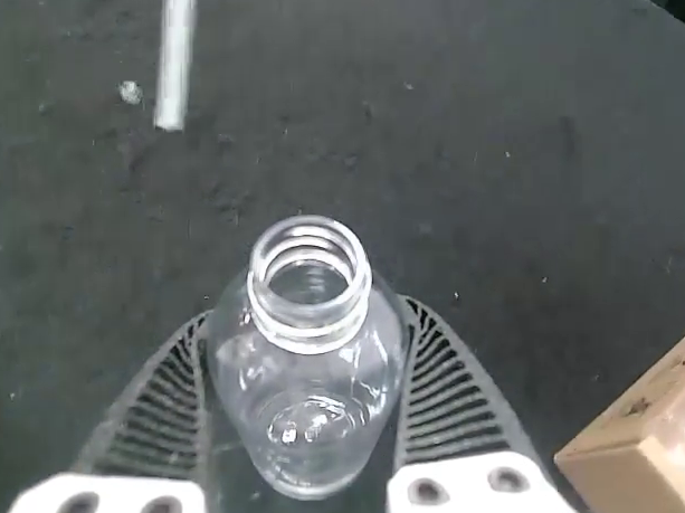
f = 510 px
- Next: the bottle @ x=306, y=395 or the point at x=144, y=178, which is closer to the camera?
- The bottle @ x=306, y=395.
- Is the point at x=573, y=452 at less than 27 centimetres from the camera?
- Yes.
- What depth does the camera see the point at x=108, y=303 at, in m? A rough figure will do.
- 0.20 metres.
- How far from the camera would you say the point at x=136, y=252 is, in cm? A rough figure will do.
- 22 centimetres.
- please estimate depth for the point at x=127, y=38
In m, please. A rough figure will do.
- 0.27 metres.
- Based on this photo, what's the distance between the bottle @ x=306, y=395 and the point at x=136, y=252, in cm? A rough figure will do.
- 13 centimetres.
